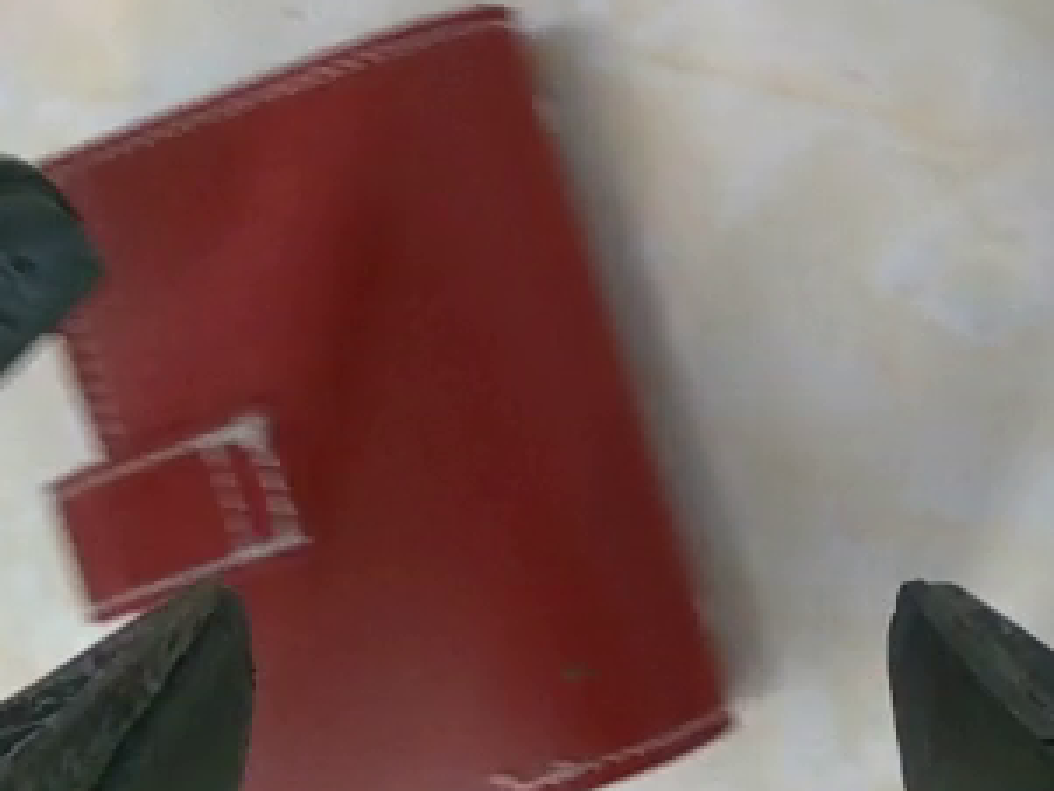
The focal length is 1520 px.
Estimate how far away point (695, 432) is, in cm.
21.7
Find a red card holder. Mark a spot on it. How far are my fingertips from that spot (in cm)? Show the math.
Where the fingertips would meet: pixel (577, 607), depth ≈ 14.9 cm
Red card holder: pixel (341, 337), depth ≈ 20.3 cm
Forward = object depth - fingertip depth = 20.3 - 14.9 = 5.4 cm
Right of the fingertips ≈ -3.3 cm
Down from the fingertips ≈ -2.9 cm
Distance = √(forward² + right² + down²) = √(5.4² + (-3.3)² + (-2.9)²) = 7.0 cm
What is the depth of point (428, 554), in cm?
20.4
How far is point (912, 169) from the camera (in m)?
0.201
